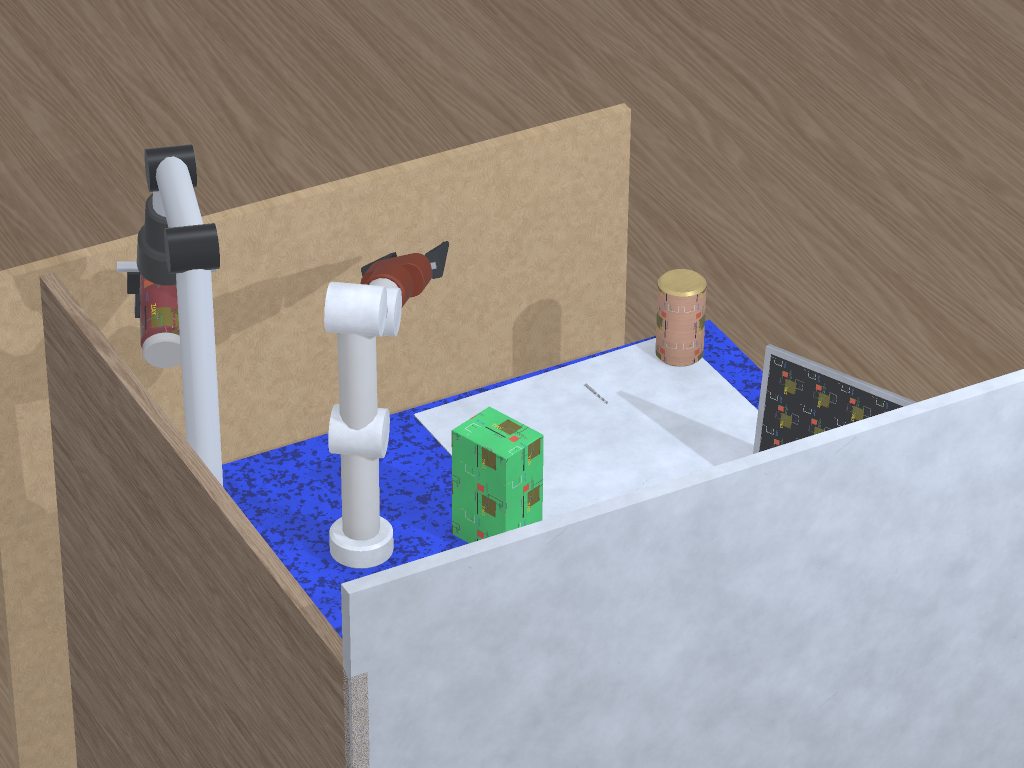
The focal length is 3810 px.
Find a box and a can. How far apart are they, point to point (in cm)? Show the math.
Box: pixel (495, 476), depth ≈ 478.7 cm
Can: pixel (680, 317), depth ≈ 516.5 cm
Difference across the image ≈ 32.3 cm
Depth difference = 516.5 - 478.7 = 37.8 cm
Distance = √(difference across the image² + depth difference²) = √(32.3² + 37.8²) = 49.7 cm
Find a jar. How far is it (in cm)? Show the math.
Location: (159, 324)
Opposite edges: (160, 285), (160, 367)
Apparent size = 367 - 285 = 82 px
Actual size ≈ 10.8 cm
Distance = focal length · actual size / apparent size = 3810 · 10.8 / 82 = 501.8 cm
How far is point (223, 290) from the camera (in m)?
5.206
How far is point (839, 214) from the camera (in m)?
6.948
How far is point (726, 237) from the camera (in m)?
6.881
